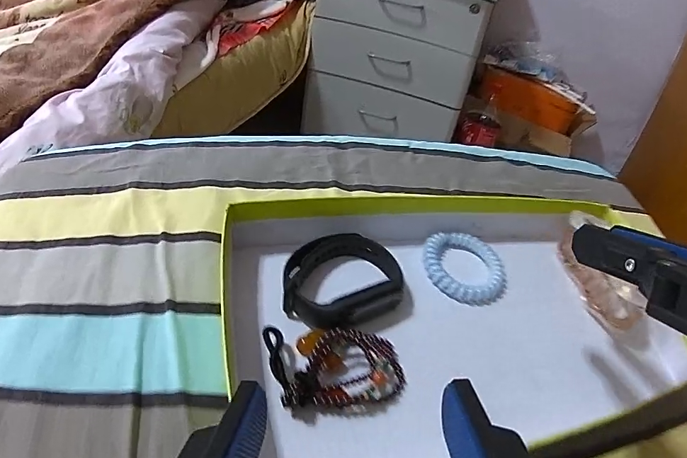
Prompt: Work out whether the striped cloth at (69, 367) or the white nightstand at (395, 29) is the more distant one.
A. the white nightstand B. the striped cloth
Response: A

